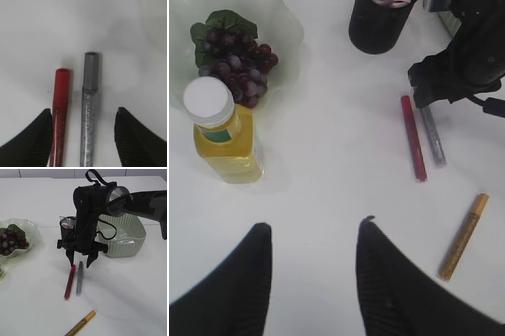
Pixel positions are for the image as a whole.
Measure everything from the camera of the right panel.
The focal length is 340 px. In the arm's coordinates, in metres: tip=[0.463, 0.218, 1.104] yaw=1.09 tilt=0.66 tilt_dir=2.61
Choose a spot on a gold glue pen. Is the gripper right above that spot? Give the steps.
Gold glue pen: at (463, 234)
Where the gripper would land: (298, 256)
Offset right in the picture ≈ 0.214 m
Offset up in the picture ≈ 0.029 m
Picture right, in the arm's axes = (cos(yaw), sin(yaw)) = (cos(1.09), sin(1.09)) = (0.462, 0.887)
Picture up, in the arm's axes = (-sin(yaw), cos(yaw)) = (-0.887, 0.462)
Move = offset right × picture right + offset up × picture up = 0.214 × (0.462, 0.887) + 0.029 × (-0.887, 0.462) = (0.073, 0.203) m
Goal = tip + move = (0.463, 0.218) + (0.073, 0.203) = (0.536, 0.421) m
Distance to move = √(0.073² + 0.203²) = 0.216 m
Lined up (within 0.02 m)? 0.216 ≥ 0.02, so no
